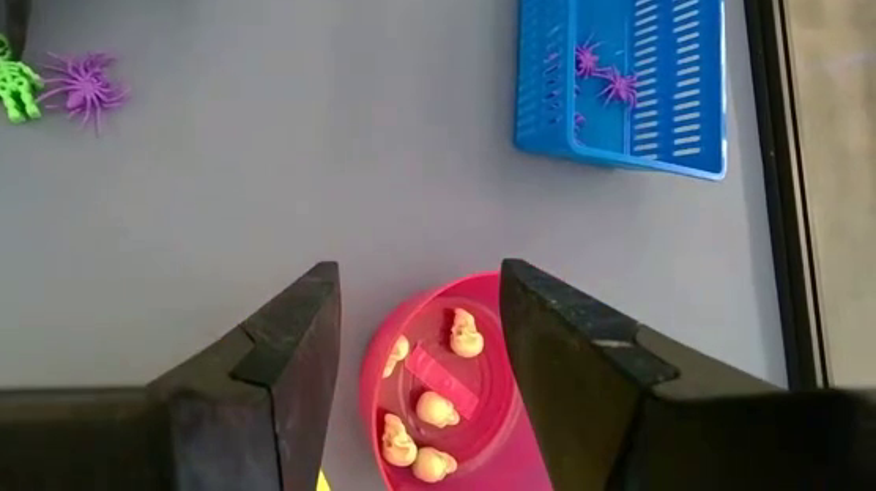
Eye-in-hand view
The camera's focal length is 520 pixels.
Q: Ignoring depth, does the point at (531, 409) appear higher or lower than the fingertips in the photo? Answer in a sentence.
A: The point at (531, 409) is lower in the photo.
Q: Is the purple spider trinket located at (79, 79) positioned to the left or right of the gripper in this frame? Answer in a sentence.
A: Horizontally, the purple spider trinket located at (79, 79) is offset from the gripper to the left.
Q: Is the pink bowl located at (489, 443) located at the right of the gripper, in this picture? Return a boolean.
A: true
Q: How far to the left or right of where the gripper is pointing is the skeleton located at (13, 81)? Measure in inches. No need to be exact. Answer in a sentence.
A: Measured sideways from the fingers, the position of the skeleton located at (13, 81) is 6 inches to the left.
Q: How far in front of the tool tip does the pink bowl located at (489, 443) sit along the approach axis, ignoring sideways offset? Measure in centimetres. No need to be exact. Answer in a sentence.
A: For the fingertips to be even with the pink bowl located at (489, 443), the arm must advance 11 centimetres.
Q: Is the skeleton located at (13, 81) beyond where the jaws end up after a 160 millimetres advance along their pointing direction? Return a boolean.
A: false
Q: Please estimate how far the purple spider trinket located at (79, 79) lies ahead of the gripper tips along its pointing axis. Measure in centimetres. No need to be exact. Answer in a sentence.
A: The forward distance from the fingertips along the gripper's axis to the purple spider trinket located at (79, 79) is 12 centimetres.
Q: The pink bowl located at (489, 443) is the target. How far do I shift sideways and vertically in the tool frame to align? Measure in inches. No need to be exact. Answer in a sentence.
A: To center the pink bowl located at (489, 443) on the tool axis, the gripper moves 2 inches to the right and 6 inches down.
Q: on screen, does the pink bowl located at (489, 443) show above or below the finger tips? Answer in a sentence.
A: In the 2D image, the pink bowl located at (489, 443) is below the finger tips.
